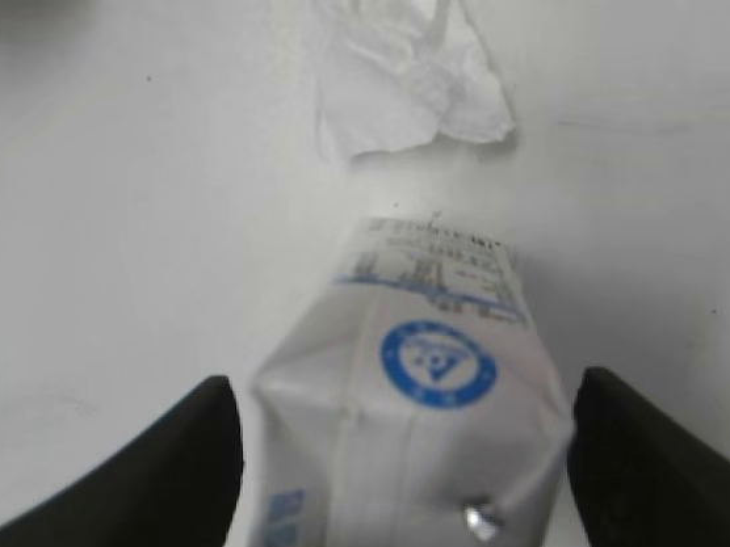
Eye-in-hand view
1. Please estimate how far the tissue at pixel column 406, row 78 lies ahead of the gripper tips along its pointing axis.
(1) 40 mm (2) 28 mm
1
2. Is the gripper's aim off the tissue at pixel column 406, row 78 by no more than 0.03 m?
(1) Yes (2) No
2
